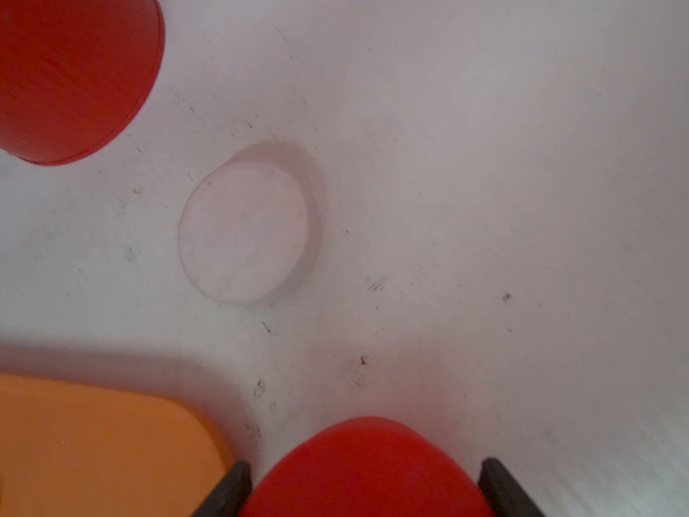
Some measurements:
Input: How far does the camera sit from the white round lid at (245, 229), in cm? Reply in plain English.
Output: The white round lid at (245, 229) has a depth from the camera of 14.1 centimetres.
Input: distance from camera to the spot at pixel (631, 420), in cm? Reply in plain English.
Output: The z-distance from the camera to the spot at pixel (631, 420) is 10.3 centimetres.
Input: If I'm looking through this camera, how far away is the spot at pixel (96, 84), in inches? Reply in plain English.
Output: The z-distance from the camera to the spot at pixel (96, 84) is 6.6 inches.
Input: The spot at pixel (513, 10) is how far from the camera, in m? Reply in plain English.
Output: The spot at pixel (513, 10) appears at a camera distance of 0.146 metres.
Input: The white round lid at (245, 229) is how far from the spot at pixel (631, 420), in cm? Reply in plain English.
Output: A straight line from the spot at pixel (631, 420) to the white round lid at (245, 229) would be 14.5 centimetres long.
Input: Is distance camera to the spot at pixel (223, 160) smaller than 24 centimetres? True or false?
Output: true
